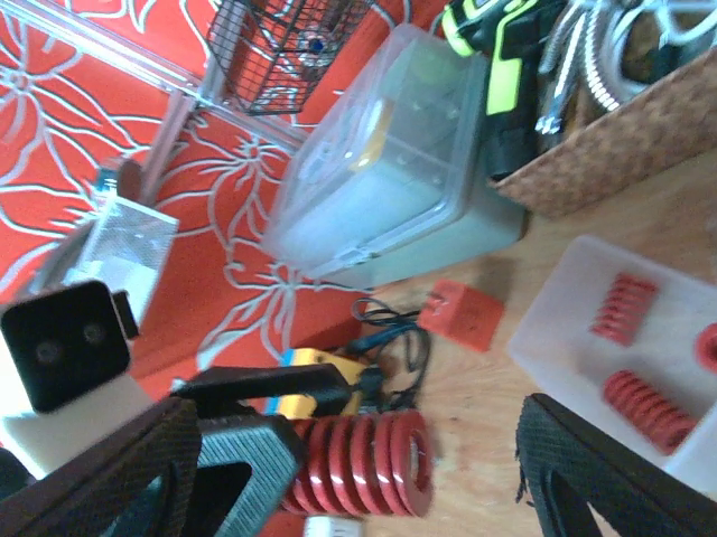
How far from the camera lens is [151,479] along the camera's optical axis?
7.7 centimetres

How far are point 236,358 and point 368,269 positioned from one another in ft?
0.90

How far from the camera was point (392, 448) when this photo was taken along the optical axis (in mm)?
118

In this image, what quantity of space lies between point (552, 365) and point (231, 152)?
0.64 m

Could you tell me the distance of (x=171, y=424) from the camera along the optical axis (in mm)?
84

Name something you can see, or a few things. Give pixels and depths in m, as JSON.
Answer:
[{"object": "spring", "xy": [370, 463], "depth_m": 0.120}, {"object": "white tray", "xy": [560, 303], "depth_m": 0.339}]

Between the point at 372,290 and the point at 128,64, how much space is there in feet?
1.83

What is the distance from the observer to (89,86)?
685mm

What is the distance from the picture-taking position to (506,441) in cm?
40.3

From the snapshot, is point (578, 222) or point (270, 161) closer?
point (578, 222)

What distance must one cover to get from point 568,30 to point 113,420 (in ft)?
1.31

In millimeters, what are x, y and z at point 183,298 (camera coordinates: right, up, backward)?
(-278, -52, -704)

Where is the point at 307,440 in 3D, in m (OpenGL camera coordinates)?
(-0.014, -0.052, -0.129)

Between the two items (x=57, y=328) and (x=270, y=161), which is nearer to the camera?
(x=57, y=328)

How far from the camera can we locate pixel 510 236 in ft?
1.57

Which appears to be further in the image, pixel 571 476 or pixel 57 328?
pixel 57 328

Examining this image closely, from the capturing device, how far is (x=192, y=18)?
619 millimetres

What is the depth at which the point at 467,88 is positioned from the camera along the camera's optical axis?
472mm
